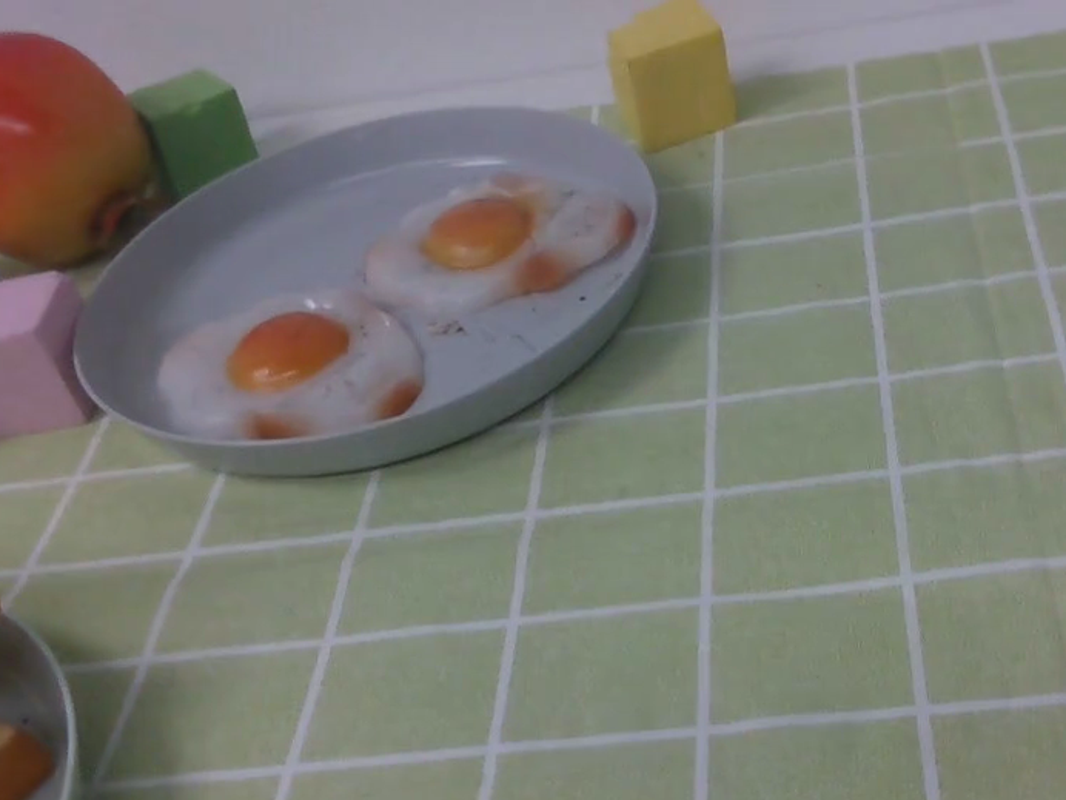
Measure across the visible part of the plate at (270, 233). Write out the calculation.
True span ~ 18.5 cm
Edges: (87, 390), (655, 200)
Apparent span = sqrt((655 - 87)**2 + (390 - 200)**2) = 599 px
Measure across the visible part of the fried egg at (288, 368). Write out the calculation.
True span ~ 8.0 cm
Edges: (159, 390), (417, 347)
Apparent span = sqrt((417 - 159)**2 + (390 - 347)**2) = 262 px
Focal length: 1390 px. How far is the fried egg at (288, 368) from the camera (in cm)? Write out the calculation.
Distance = focal length * true span / apparent span = 1390 * 8.0 / 262 = 42.4 cm
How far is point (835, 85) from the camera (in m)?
0.511
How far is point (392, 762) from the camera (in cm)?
31.8
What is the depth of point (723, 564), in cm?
34.4
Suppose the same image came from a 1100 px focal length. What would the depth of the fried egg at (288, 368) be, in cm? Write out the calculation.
Distance = focal length * true span / apparent span = 1100 * 8.0 / 262 = 33.6 cm
